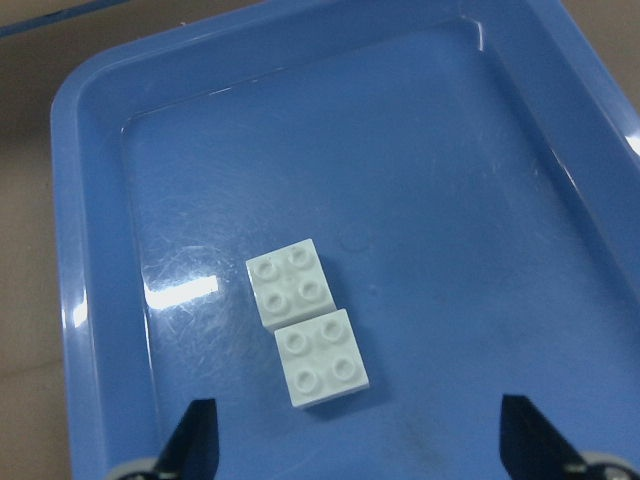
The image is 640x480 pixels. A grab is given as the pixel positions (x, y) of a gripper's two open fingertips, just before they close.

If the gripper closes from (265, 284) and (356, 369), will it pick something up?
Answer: No

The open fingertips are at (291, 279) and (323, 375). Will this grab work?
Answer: No

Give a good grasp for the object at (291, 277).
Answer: [[248, 347], [368, 302]]

